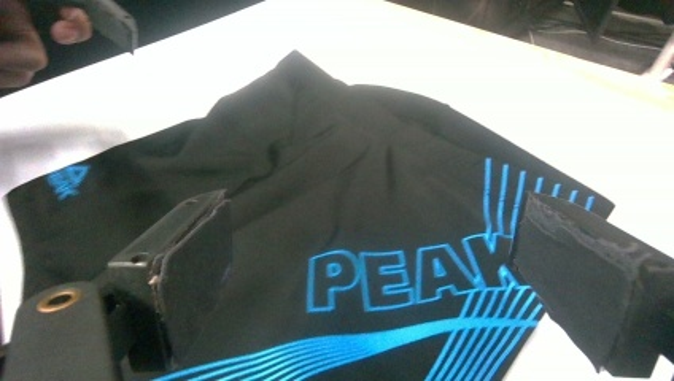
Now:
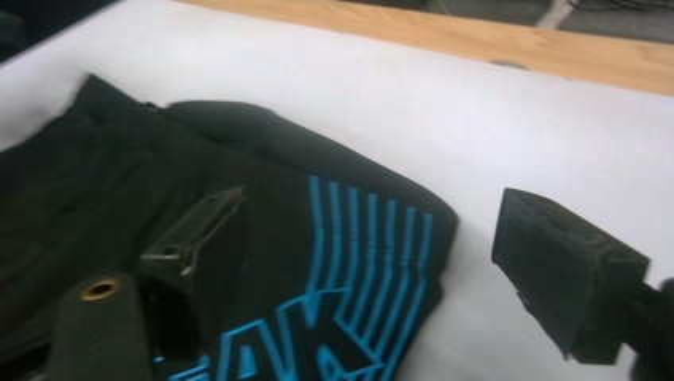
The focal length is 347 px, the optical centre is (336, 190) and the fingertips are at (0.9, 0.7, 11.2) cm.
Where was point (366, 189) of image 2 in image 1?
[533, 173]
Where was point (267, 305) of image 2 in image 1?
[452, 236]
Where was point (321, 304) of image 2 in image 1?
[497, 241]
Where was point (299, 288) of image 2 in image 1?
[479, 229]
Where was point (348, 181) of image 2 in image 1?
[514, 168]
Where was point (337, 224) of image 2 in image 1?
[503, 194]
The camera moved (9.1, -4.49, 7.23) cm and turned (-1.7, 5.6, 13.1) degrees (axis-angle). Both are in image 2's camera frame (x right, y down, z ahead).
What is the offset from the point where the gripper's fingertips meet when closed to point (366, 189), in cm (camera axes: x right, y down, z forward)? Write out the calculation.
Match in image 1: (533, 173)
Lens distortion: small
With the camera's turn undone = (533, 173) rotated by (1.7, -5.6, -13.1) degrees = (482, 125)
Disparity in x = 482 - 366 = 116 px
Pixels from centre = 482 - 336 = 146 px
Depth = (focal length × move right - pixels from centre × move ahead) / disparity = (347 × 9.1 - 146 × 7.23) / 116 = (3157.7 - 1055.58) / 116 = 2102.12 / 116 = 18.1 cm
Right of the camera = (x - centre x) × depth / focal length = (366 - 336) × 18.1 / 347 = 1.6 cm
Down from the camera = (y - centre y) × depth / focal length = (189 - 190) × 18.1 / 347 = -0.1 cm
Offset = (right, down, depth) - fingertips = (1.6, -0.1, 18.1) - (0.9, 0.7, 11.2) = (0.7, -0.8, 6.9) cm
Would the fingertips close on that exact spot? no
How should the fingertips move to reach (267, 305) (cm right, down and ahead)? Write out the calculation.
Match in image 1: (452, 236)
Lens distortion: small
With the camera's turn undone = (452, 236) rotated by (1.7, -5.6, -13.1) degrees = (421, 202)
Disparity in x = 421 - 267 = 154 px
Pixels from centre = 421 - 336 = 85 px
Depth = (focal length × move right - pixels from centre × move ahead) / disparity = (347 × 9.1 - 85 × 7.23) / 154 = (3157.7 - 614.55) / 154 = 2543.15 / 154 = 16.5 cm
Right of the camera = (x - centre x) × depth / focal length = (267 - 336) × 16.5 / 347 = -3.3 cm
Down from the camera = (y - centre y) × depth / focal length = (305 - 190) × 16.5 / 347 = 5.5 cm
Offset = (right, down, depth) - fingertips = (-3.3, 5.5, 16.5) - (0.9, 0.7, 11.2) = (-4.2, 4.8, 5.3) cm
Would the fingertips close on that exact spot? no
